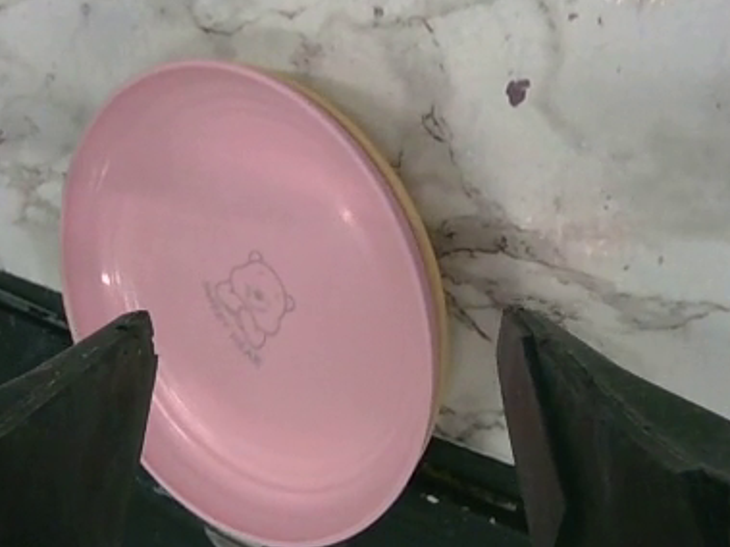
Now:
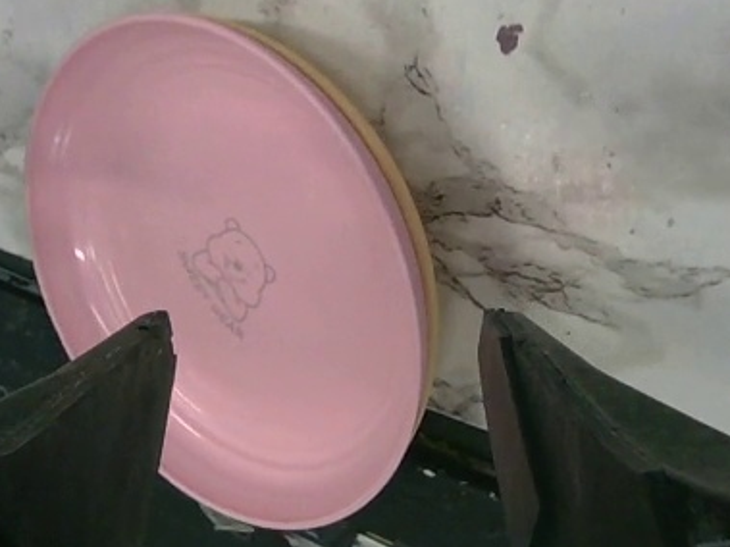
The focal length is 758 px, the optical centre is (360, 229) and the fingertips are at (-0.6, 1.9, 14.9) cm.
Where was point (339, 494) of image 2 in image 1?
[345, 515]
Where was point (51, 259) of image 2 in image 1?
[78, 283]
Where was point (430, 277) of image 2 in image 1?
[441, 305]
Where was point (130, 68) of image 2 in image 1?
[168, 110]
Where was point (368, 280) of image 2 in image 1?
[383, 308]
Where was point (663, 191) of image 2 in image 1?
[654, 231]
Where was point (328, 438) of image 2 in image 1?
[336, 462]
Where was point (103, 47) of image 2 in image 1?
[144, 90]
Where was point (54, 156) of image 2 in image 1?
[91, 190]
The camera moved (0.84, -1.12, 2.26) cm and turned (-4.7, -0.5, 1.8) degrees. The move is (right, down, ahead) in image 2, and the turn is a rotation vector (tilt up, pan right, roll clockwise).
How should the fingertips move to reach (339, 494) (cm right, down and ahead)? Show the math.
Match in image 1: (345, 515)
Lens distortion: small
With the camera's turn undone = (345, 515) rotated by (4.7, 0.5, -1.8) degrees = (360, 446)
Shift in y = 446 − 494 = -48 px
Pixels from centre = 446 − 229 = 217 px
Depth = (focal length × move down − pixels from centre × move ahead) ÷ shift = (758 × (-1.12) − 217 × 2.26) ÷ (-48) = (-848.96 − 490.42) ÷ (-48) = -1339.38 ÷ (-48) = 27.9 cm
Right of the camera = (x − centre x) × depth ÷ focal length = (339 − 360) × 27.9 ÷ 758 = -0.8 cm
Down from the camera = (y − centre y) × depth ÷ focal length = (494 − 229) × 27.9 ÷ 758 = 9.8 cm
Offset = (right, down, depth) − fingertips = (-0.8, 9.8, 27.9) − (-0.6, 1.9, 14.9) = (-0.2, 7.9, 13.0) cm
Would the fingertips close on that exact spot? no
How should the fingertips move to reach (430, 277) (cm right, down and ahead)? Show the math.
Match in image 1: (441, 305)
Lens distortion: small
With the camera's turn undone = (441, 305) rotated by (4.7, 0.5, -1.8) degrees = (449, 240)
Shift in y = 240 − 277 = -37 px
Pixels from centre = 240 − 229 = 11 px
Depth = (focal length × move down − pixels from centre × move ahead) ÷ shift = (758 × (-1.12) − 11 × 2.26) ÷ (-37) = (-848.96 − 24.86) ÷ (-37) = -873.82 ÷ (-37) = 23.6 cm
Right of the camera = (x − centre x) × depth ÷ focal length = (430 − 360) × 23.6 ÷ 758 = 2.2 cm
Down from the camera = (y − centre y) × depth ÷ focal length = (277 − 229) × 23.6 ÷ 758 = 1.5 cm
Offset = (right, down, depth) − fingertips = (2.2, 1.5, 23.6) − (-0.6, 1.9, 14.9) = (2.8, -0.4, 8.7) cm
Would the fingertips close on that exact spot? no
